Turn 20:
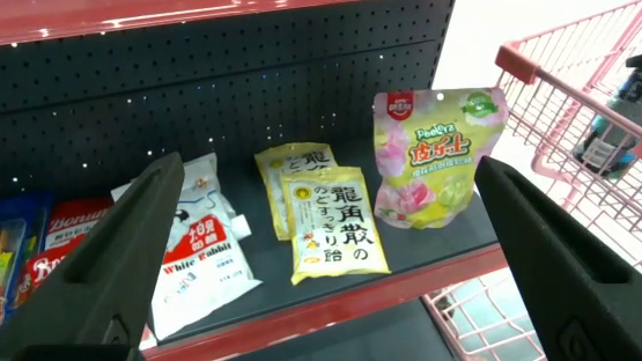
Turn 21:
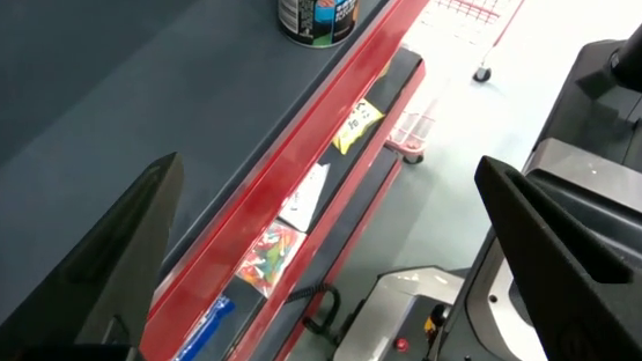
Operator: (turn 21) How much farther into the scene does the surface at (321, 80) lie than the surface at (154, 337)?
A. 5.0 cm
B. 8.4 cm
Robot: B
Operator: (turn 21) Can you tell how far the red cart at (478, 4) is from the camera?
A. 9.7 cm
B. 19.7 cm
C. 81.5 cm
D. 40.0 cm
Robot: C
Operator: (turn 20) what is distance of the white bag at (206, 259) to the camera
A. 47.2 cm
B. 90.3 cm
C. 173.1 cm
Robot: A
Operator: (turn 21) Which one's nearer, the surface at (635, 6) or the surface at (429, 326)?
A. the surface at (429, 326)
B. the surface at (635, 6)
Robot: A
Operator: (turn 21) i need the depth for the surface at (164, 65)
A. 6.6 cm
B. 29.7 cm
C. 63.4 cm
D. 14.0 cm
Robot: B
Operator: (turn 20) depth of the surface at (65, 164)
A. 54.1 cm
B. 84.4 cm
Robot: A
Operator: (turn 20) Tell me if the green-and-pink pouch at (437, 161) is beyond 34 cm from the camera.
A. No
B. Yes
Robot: B
